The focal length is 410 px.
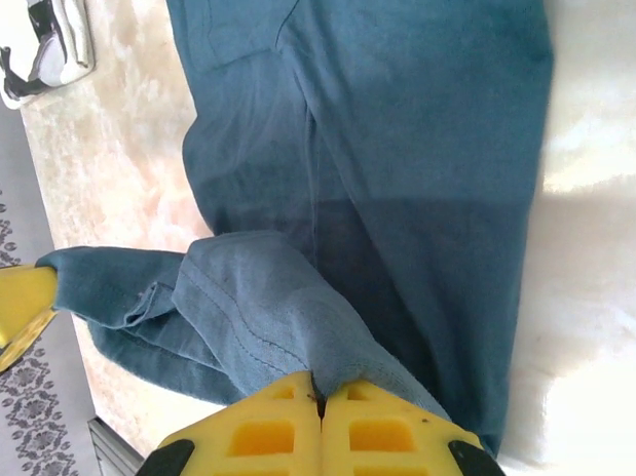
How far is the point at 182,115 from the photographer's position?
0.301m

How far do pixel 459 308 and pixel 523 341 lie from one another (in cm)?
2.9

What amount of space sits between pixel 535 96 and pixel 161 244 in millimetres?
321

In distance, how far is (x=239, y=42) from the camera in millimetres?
226

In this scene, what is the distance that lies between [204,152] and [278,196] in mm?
69

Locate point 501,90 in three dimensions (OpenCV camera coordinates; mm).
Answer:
(68, -55, 149)

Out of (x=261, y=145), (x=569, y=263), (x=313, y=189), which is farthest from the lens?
(x=261, y=145)

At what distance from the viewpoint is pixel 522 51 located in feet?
0.469

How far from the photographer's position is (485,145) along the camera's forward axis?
156 millimetres

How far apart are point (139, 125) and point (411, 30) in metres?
0.267

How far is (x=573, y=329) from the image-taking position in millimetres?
155

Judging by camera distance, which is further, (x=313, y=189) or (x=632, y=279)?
(x=313, y=189)

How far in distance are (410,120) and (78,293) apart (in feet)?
0.568

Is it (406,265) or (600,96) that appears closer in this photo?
(600,96)

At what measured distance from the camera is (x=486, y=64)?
0.149 m

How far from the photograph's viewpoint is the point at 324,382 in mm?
83

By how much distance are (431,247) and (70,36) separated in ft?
1.240

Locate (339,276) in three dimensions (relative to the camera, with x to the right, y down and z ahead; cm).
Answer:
(1.1, 2.0, 21.4)

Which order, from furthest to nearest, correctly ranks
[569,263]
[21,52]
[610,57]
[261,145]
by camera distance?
[21,52] → [261,145] → [569,263] → [610,57]

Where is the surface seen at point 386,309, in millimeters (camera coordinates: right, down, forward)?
(34, 35, 199)

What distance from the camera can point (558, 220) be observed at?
0.151 metres

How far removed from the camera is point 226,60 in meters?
0.239

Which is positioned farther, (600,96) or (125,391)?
(125,391)
